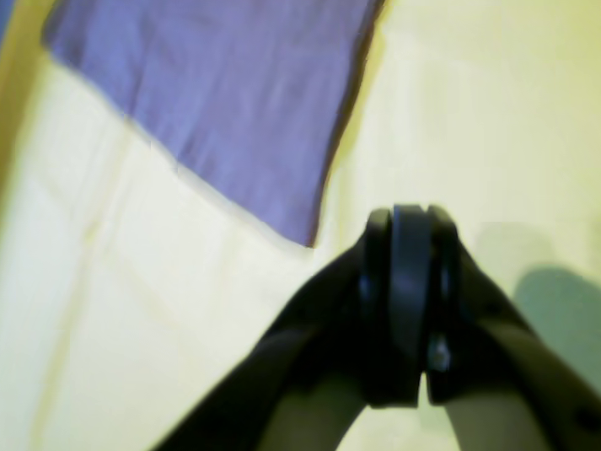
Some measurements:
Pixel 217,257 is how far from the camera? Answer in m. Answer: 0.274 m
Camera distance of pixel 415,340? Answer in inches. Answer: 3.4 in
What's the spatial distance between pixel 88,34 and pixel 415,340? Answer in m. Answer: 0.403 m
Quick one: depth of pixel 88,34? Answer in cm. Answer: 40.7 cm
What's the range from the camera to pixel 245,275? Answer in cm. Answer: 25.7 cm
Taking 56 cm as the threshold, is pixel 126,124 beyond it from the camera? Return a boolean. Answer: false
